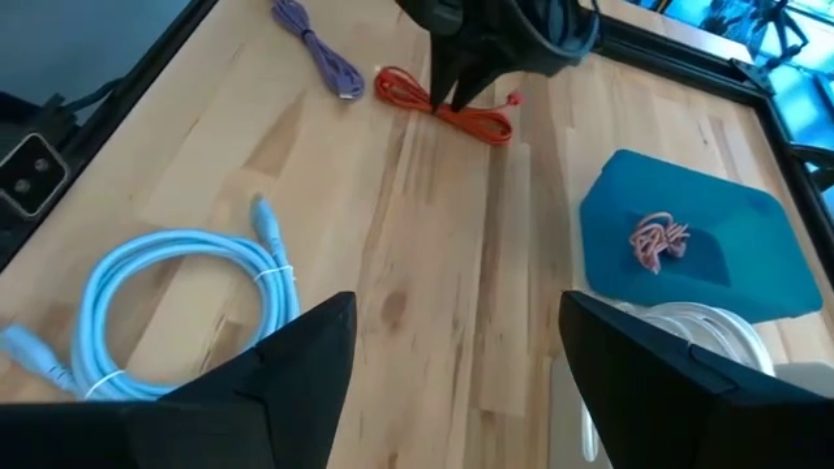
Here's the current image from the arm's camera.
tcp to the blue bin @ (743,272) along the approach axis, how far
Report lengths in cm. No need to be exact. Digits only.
27

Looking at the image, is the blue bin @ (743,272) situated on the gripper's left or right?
right

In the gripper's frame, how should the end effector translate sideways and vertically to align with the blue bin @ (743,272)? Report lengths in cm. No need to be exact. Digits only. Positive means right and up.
30, -12

